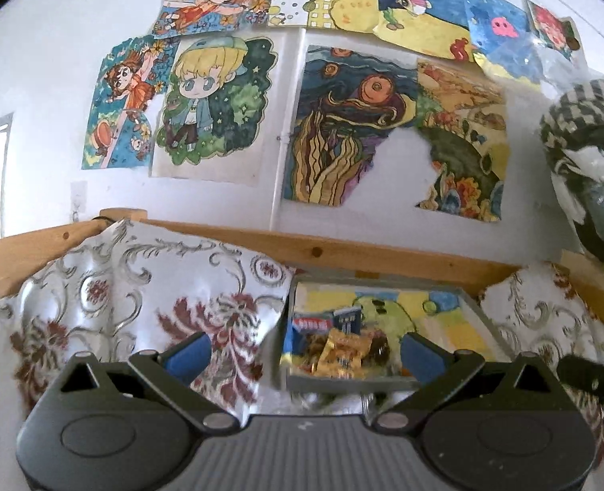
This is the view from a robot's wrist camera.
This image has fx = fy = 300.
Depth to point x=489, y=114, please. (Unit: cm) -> 57.3 cm
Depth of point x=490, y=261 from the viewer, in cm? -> 56.4 cm
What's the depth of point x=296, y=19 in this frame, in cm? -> 53.8 cm
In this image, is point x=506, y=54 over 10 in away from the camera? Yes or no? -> yes
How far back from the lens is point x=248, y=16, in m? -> 0.542 m
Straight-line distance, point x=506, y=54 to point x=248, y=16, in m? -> 0.679 m
